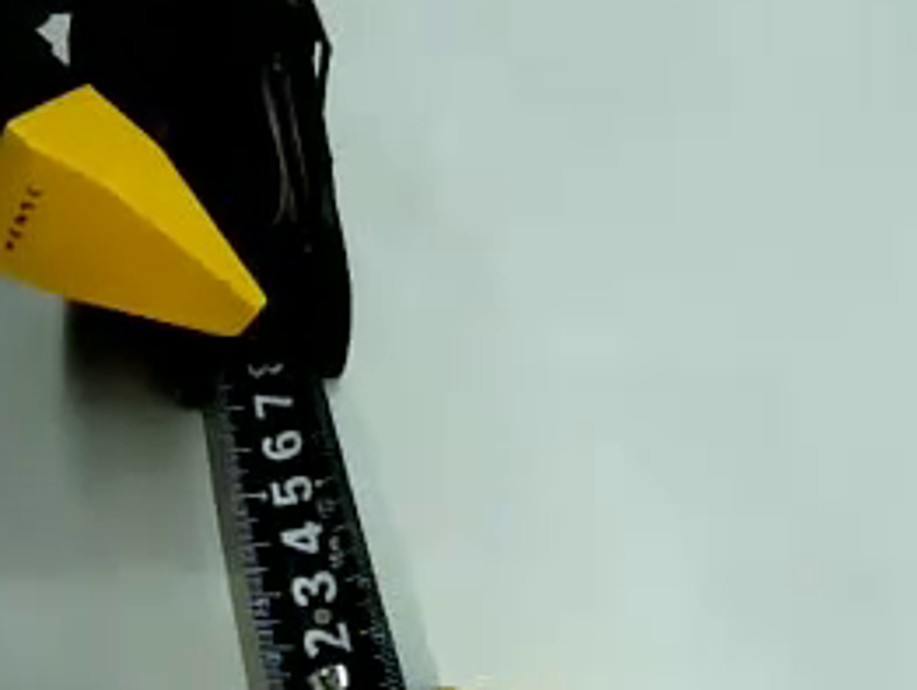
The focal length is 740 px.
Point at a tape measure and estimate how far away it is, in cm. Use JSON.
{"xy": [292, 527], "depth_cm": 13.1}
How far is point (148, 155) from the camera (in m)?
0.12
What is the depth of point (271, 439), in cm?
14.4
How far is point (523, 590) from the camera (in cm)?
13.3
